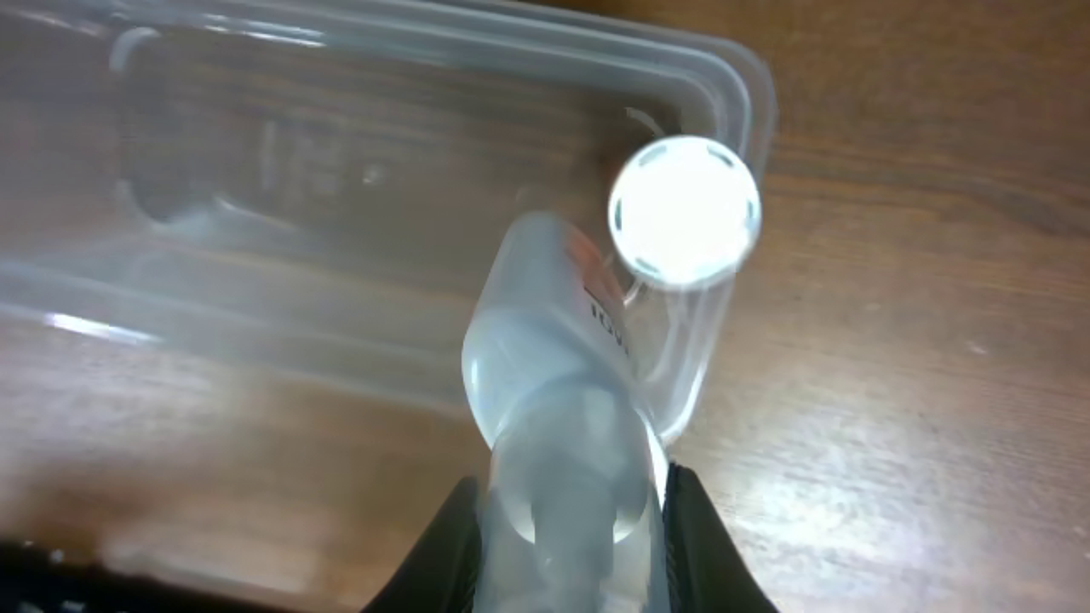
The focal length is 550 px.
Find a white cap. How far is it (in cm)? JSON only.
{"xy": [683, 198], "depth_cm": 12.6}
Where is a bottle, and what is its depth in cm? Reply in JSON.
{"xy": [573, 511], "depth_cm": 8.5}
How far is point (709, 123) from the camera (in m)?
0.252
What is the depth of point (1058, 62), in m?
0.228
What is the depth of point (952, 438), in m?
0.277
